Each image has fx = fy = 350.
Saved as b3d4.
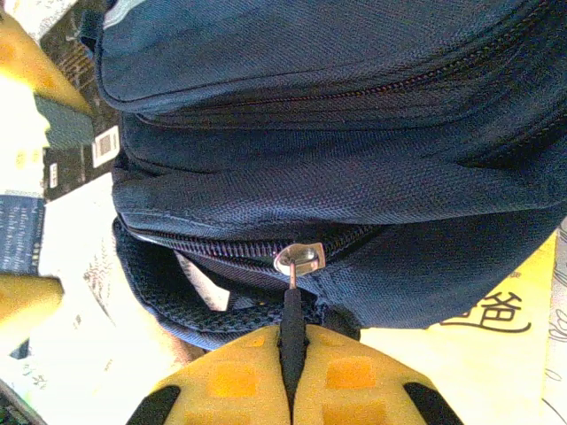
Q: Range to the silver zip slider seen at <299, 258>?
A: 3.5 inches
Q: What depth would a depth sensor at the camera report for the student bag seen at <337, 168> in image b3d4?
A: 3.6 inches
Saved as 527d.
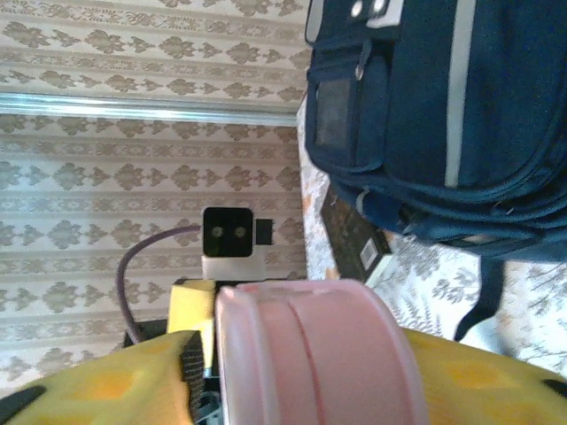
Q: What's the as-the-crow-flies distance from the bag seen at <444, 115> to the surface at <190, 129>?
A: 31.0 inches
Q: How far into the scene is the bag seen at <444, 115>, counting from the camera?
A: 9.3 inches
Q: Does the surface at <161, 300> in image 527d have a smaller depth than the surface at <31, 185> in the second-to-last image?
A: No
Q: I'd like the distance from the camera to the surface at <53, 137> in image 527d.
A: 33.0 inches
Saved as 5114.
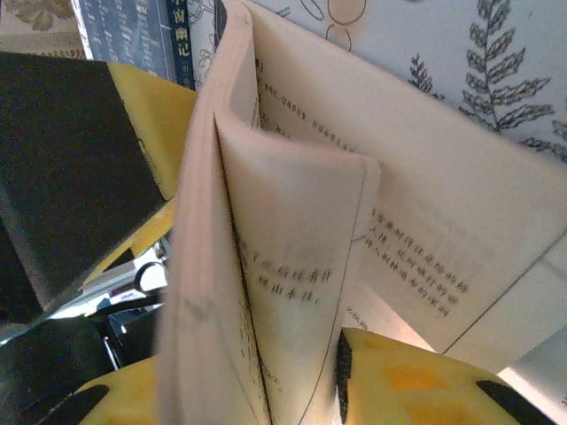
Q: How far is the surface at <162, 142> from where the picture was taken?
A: 3.4 inches
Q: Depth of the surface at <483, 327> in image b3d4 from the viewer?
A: 5.8 inches
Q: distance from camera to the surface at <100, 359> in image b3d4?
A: 12.3 inches
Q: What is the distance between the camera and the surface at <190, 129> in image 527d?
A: 36.1 inches
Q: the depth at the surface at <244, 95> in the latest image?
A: 3.5 inches
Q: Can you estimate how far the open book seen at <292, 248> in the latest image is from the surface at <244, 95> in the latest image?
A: 1.8 inches
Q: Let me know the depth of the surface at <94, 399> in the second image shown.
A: 2.4 inches
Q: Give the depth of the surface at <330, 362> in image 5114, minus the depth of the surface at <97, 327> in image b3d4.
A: -9.2 inches
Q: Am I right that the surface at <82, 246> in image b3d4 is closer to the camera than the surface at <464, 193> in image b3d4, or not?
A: No
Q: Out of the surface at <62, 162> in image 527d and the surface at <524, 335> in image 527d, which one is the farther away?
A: The surface at <62, 162> in image 527d
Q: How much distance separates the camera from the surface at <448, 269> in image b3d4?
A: 4.0 inches
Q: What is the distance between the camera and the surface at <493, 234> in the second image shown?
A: 9.4 inches
